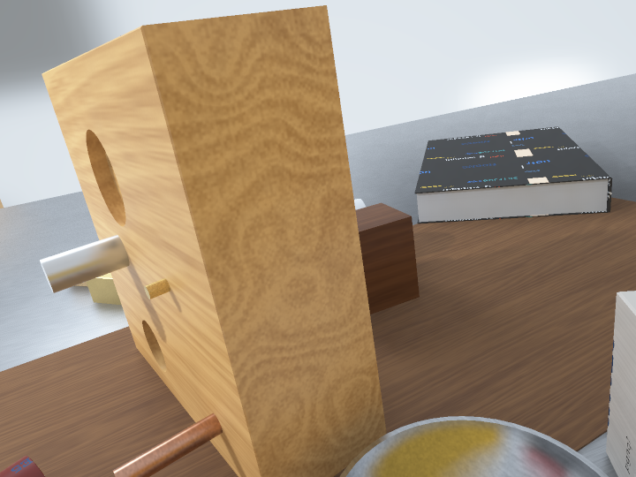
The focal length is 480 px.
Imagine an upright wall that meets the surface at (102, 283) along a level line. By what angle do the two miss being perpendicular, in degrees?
89
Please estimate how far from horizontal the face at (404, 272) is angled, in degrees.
90
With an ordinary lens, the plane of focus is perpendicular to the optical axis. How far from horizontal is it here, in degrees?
69
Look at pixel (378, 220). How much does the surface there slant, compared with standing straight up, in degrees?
89
